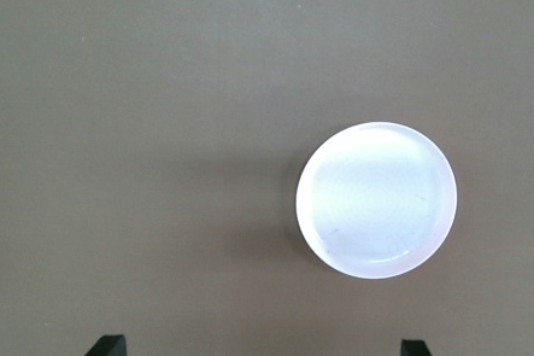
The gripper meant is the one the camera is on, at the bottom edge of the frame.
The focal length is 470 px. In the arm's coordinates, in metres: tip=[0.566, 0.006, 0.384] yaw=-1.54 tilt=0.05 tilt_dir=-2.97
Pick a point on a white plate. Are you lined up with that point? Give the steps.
White plate: pixel (377, 198)
Spot straight below the gripper: (283, 175)
Gap right in the image ≈ 0.110 m
Gap up in the image ≈ -0.027 m
Image right, in the arm's axes = (cos(yaw), sin(yaw)) = (cos(-1.54), sin(-1.54)) = (0.031, -1.000)
Image up, in the arm's axes = (-sin(yaw), cos(yaw)) = (1.000, 0.031)
Move = gap right × image right + gap up × image up = 0.110 × (0.031, -1.000) + (-0.027) × (1.000, 0.031) = (-0.024, -0.111) m
New position = tip + move = (0.566, 0.006) + (-0.024, -0.111) = (0.542, -0.105) m
Distance to move = √((-0.024)² + (-0.111)²) = 0.114 m
Lined up (within 0.02 m)? 0.114 ≥ 0.02, so no
